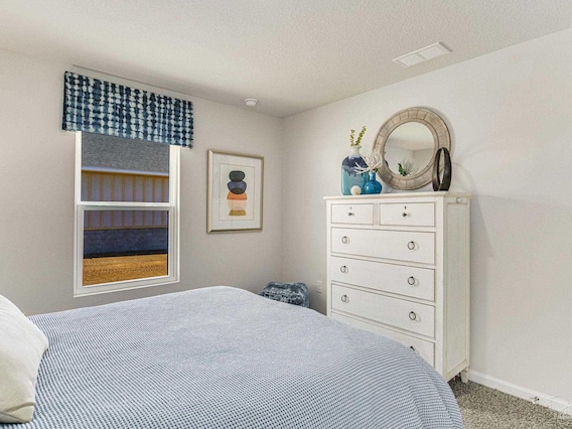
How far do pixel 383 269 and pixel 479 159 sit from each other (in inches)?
42.6

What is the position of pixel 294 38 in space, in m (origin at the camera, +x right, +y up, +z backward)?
(0.06, 1.17, -2.33)

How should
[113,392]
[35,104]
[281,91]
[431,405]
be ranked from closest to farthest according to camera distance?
1. [113,392]
2. [431,405]
3. [35,104]
4. [281,91]

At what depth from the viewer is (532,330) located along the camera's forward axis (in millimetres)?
2376

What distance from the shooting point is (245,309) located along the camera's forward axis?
1.91 m

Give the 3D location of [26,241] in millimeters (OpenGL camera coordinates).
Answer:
(-1936, -199, -2578)

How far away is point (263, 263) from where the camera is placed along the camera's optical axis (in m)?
4.07

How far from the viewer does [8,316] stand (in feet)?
3.82

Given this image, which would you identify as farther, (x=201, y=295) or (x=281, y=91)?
(x=281, y=91)

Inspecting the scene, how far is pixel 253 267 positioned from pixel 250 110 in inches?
69.5

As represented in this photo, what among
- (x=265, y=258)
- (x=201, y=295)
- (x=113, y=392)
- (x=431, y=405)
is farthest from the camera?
(x=265, y=258)

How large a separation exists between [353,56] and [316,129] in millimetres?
1285

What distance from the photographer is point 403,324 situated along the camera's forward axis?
99.8 inches

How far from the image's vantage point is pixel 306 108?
387 centimetres

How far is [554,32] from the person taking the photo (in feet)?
7.49

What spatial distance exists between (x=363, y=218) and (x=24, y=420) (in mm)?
2380

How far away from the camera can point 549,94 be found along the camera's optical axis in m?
2.32

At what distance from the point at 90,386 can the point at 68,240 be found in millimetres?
2090

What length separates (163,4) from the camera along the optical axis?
1947 mm

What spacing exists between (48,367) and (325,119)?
326 cm

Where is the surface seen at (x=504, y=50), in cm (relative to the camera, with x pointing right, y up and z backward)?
(153, 115, -249)

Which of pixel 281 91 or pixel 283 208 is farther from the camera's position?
pixel 283 208

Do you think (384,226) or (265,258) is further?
(265,258)
